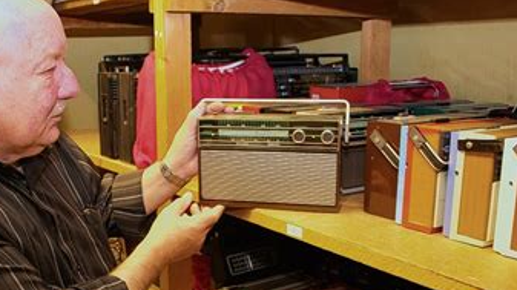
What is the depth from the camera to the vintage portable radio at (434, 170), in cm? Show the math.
Opposite edges: (482, 117), (408, 228)
Actual span across the view: about 22.8 cm
Apparent span = sqrt((482 - 408)^2 + (228 - 117)^2) = 133 px
Focal length: about 620 px
Distance from the camera = focal length * actual span / apparent span = 620 * 22.8 / 133 = 106.3 cm
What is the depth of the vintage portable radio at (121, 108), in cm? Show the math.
Opposite edges: (122, 53), (109, 157)
Actual span across the view: about 32.7 cm
Apparent span = sqrt((122 - 109)^2 + (157 - 53)^2) = 105 px
Distance from the camera = focal length * actual span / apparent span = 620 * 32.7 / 105 = 193.1 cm
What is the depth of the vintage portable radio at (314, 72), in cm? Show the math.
Opposite edges: (272, 71), (357, 71)
Actual span across the view: about 25.6 cm
Apparent span = 357 - 272 = 85 px
Distance from the camera = focal length * actual span / apparent span = 620 * 25.6 / 85 = 186.7 cm
